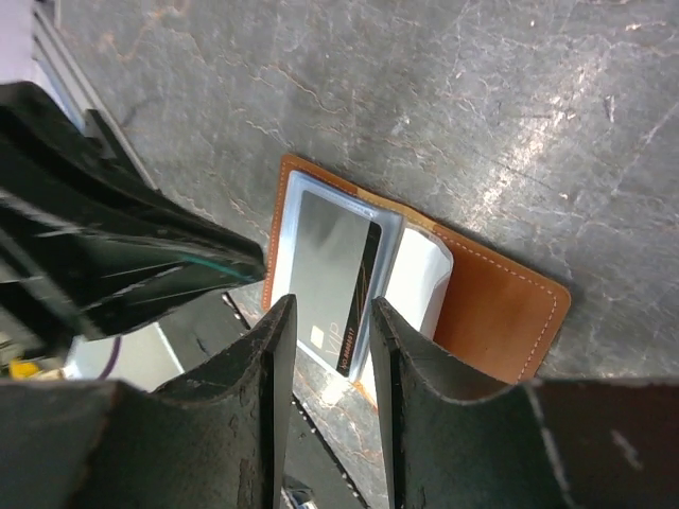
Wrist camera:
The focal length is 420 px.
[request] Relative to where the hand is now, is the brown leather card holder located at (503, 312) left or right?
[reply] Right.
